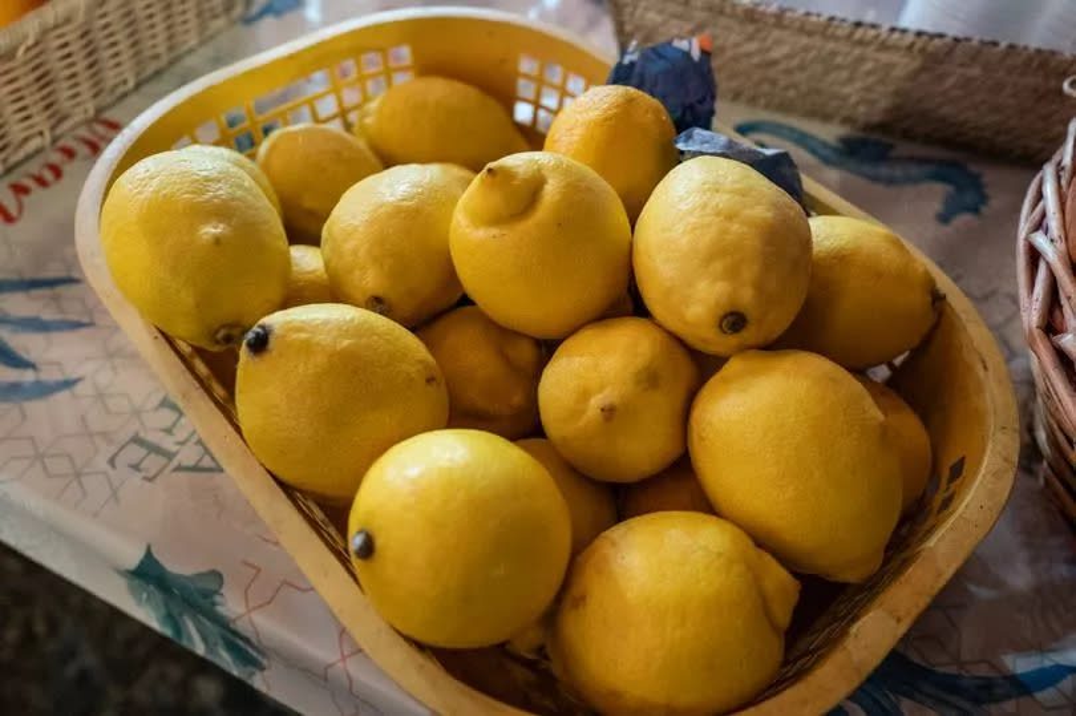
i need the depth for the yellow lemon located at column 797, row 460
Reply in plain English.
Relative to the camera, the yellow lemon located at column 797, row 460 sits at a depth of 15.3 inches.

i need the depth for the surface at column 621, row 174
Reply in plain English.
Relative to the camera, the surface at column 621, row 174 sits at a depth of 18.6 inches.

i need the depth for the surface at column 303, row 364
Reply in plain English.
Relative to the camera, the surface at column 303, row 364 sits at a depth of 15.7 inches.

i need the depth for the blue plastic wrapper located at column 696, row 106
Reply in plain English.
Relative to the camera, the blue plastic wrapper located at column 696, row 106 sits at a depth of 20.9 inches.

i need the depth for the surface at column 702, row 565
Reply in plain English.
Relative to the camera, the surface at column 702, row 565 sits at a depth of 14.8 inches.

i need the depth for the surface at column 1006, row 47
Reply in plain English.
Relative to the camera, the surface at column 1006, row 47 sits at a depth of 23.4 inches.

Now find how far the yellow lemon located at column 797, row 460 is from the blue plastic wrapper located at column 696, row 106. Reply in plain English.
Between the blue plastic wrapper located at column 696, row 106 and the yellow lemon located at column 797, row 460, the distance is 8.0 inches.

